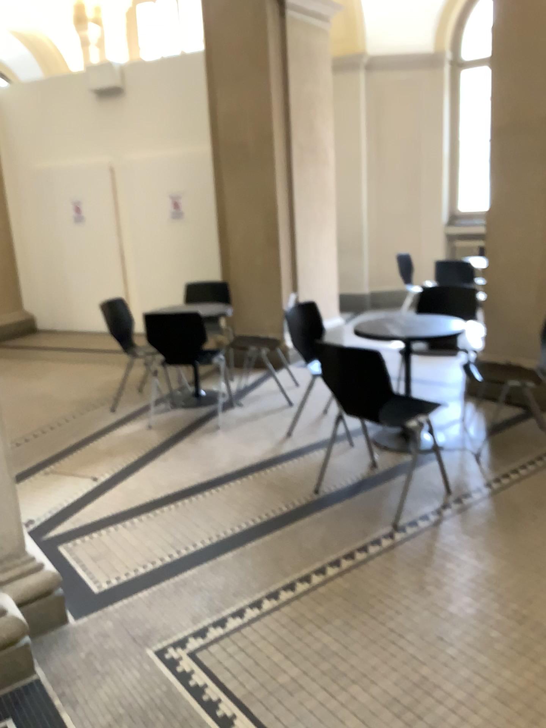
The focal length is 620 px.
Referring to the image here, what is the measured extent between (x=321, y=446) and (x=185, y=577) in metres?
1.47

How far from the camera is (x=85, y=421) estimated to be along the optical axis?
14.8 ft

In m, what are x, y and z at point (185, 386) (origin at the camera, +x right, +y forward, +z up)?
(-0.71, 4.88, -0.20)

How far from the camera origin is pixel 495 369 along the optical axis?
3393 millimetres

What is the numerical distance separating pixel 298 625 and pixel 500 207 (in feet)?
10.6

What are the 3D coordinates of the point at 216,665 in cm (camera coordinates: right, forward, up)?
(-19, 200, -99)

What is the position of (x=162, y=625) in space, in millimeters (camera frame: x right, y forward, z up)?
(-404, 2217, -950)

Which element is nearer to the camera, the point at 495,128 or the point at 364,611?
the point at 364,611

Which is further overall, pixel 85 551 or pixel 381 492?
pixel 381 492

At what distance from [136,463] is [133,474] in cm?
17

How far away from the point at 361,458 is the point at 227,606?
4.78 feet

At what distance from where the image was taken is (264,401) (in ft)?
15.3

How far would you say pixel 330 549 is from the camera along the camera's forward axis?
263 centimetres

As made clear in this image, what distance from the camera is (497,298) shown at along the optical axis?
14.6 feet

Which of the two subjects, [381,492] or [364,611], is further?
[381,492]

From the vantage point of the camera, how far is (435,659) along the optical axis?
1977mm

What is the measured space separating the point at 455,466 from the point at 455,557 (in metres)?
0.91

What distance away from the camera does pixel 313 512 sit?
2959mm

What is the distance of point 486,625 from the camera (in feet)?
6.96

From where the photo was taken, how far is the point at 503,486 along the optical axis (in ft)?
10.3

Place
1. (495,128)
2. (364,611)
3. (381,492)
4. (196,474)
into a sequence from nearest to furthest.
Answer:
(364,611) < (381,492) < (196,474) < (495,128)

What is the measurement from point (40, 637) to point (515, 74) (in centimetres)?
419

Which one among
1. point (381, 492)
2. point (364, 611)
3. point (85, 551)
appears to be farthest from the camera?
point (381, 492)
